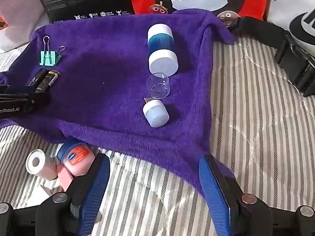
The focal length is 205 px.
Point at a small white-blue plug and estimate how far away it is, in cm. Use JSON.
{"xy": [156, 112], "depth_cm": 20.8}
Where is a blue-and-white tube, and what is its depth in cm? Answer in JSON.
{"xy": [161, 49], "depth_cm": 24.6}
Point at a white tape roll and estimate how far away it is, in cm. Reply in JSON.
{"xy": [36, 162], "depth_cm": 19.9}
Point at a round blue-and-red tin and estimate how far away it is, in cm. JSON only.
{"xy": [75, 154], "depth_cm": 20.2}
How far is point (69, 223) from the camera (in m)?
0.065
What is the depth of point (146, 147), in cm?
18.0
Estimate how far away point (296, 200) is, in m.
0.151
